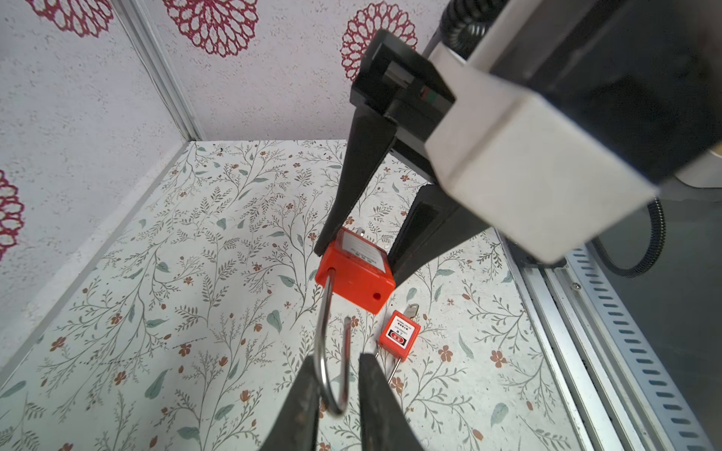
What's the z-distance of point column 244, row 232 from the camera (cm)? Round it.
roughly 48 centimetres
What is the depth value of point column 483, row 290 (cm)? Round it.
roughly 38 centimetres
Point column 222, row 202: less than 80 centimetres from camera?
yes
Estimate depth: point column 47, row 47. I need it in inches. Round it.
roughly 16 inches
